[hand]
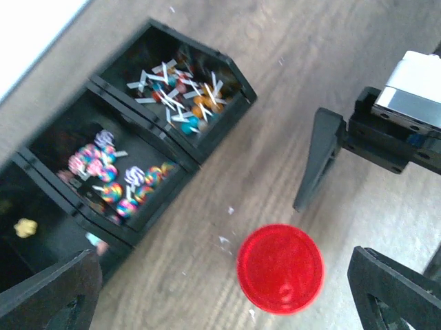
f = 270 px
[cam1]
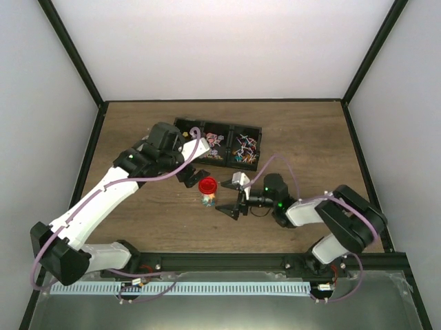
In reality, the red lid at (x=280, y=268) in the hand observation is 6.2 cm wide.
